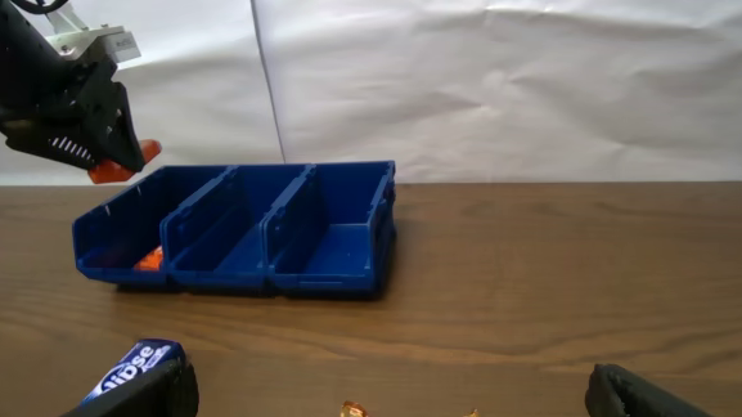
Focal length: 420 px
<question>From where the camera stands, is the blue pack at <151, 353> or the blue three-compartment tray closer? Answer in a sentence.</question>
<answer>Pretty sure it's the blue pack.</answer>
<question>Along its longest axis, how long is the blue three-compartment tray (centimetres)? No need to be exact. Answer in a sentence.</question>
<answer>It's about 31 cm long.</answer>
